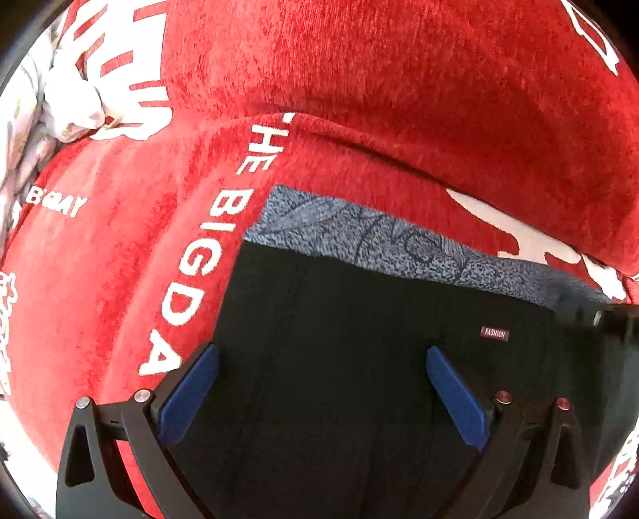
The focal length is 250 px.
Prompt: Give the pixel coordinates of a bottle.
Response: I can't find the bottle in this picture.

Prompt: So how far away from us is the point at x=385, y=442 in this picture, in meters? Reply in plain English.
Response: About 0.098 m from the camera.

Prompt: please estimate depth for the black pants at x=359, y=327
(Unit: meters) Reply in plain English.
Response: The black pants at x=359, y=327 sits about 0.110 m away.

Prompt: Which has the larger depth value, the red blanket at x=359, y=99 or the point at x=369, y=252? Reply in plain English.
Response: The red blanket at x=359, y=99 is more distant.

